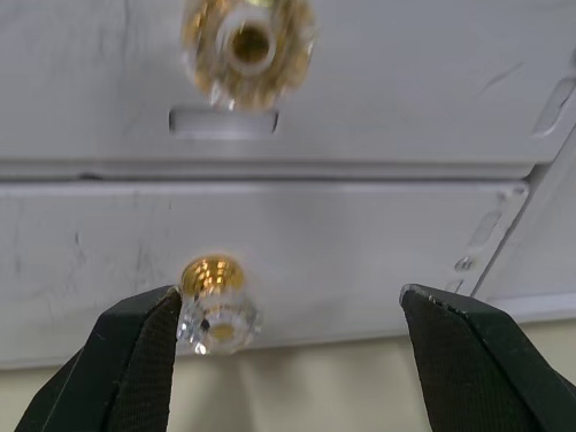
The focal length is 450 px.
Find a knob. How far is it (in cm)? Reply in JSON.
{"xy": [220, 316], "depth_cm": 9.5}
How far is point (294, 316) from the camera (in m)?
0.118
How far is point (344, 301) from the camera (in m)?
0.118
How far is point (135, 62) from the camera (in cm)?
7.1
